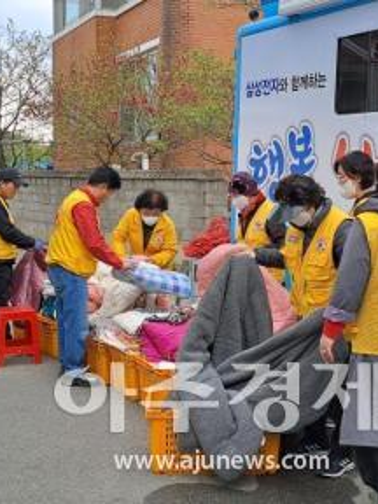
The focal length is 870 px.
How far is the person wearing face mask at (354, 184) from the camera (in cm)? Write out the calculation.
Edges: (351, 150), (351, 210)
Physical size ≈ 28.9 cm
Apparent size = 210 − 150 = 60 px
Distance = focal length × physical size / apparent size = 870 × 28.9 / 60 = 419.1 cm
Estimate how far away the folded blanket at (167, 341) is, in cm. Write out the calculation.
Edges: (139, 333), (186, 333)
Physical size ≈ 30.6 cm
Apparent size = 186 − 139 = 47 px
Distance = focal length × physical size / apparent size = 870 × 30.6 / 47 = 566.4 cm
